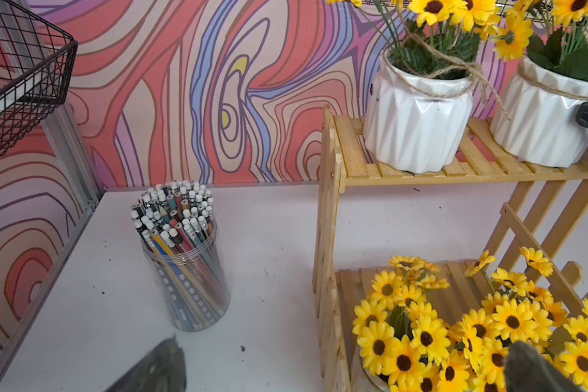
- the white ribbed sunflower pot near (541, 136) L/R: right
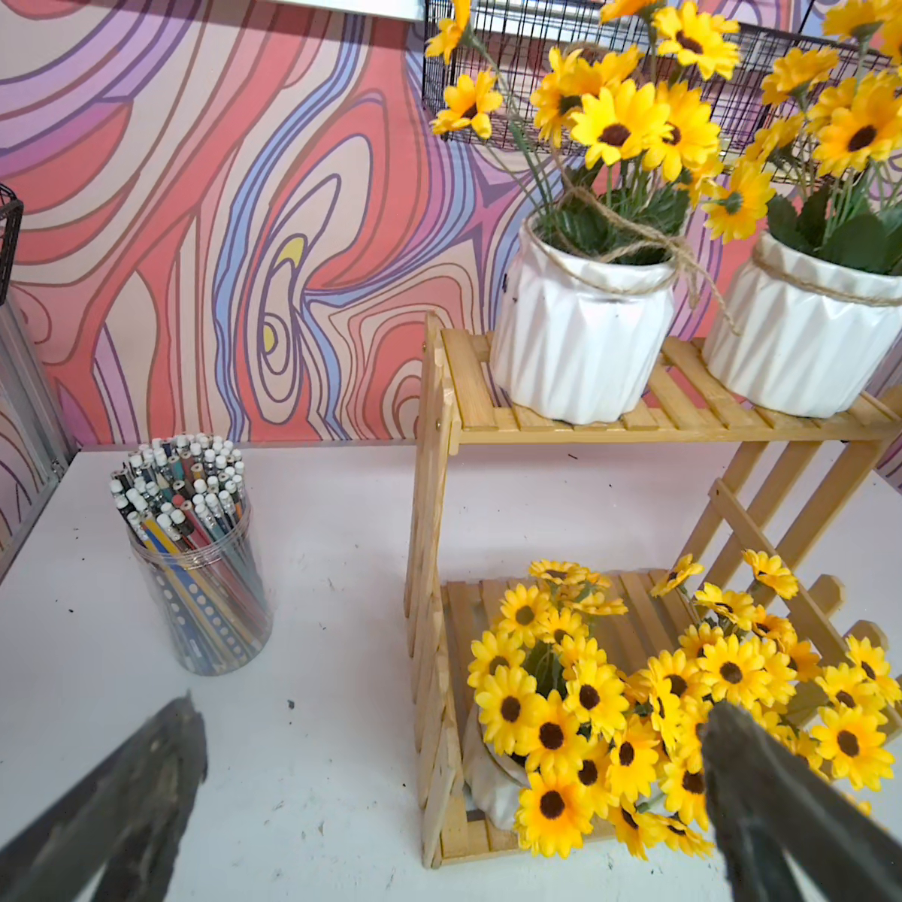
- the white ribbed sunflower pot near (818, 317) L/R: right
